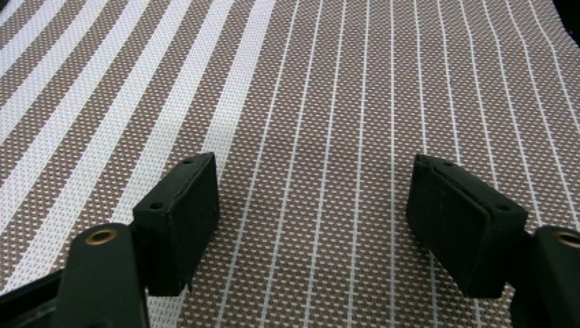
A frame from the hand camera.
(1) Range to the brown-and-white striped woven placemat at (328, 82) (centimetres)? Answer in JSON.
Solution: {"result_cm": 13.5}
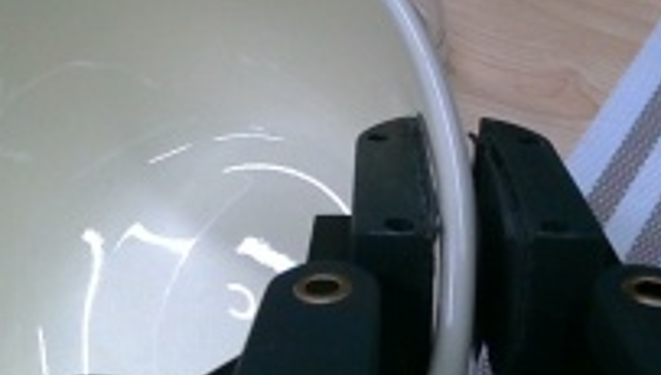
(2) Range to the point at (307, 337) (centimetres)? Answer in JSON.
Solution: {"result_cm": 6.3}
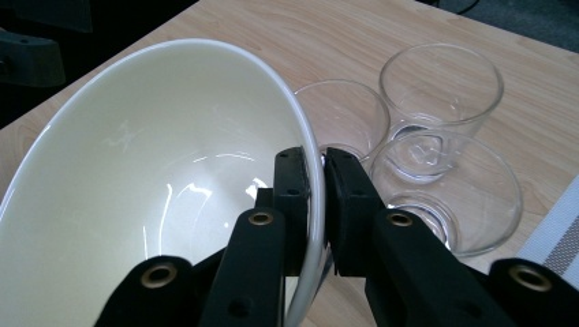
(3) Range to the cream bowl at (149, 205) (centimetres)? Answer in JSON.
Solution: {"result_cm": 16.0}
